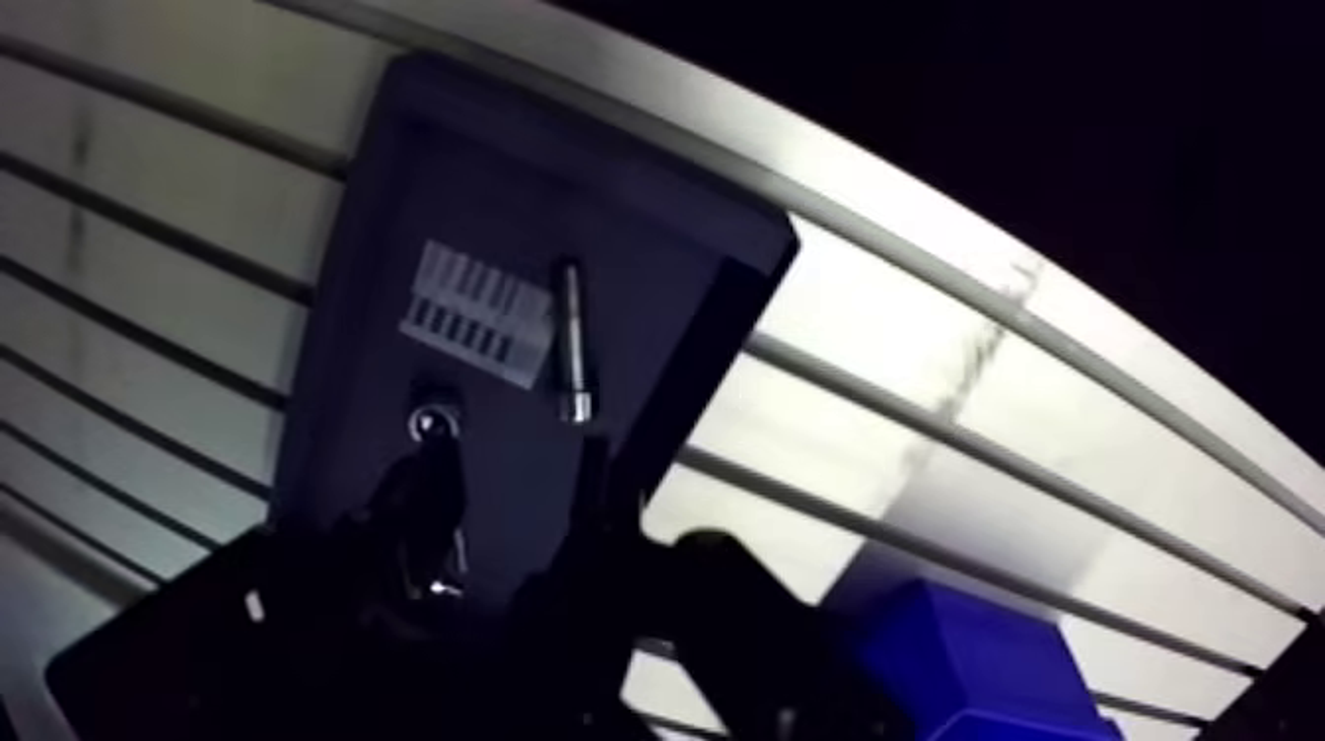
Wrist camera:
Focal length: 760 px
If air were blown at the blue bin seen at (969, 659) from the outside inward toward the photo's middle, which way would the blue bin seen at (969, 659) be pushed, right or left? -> Left
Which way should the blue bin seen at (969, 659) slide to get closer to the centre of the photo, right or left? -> Left
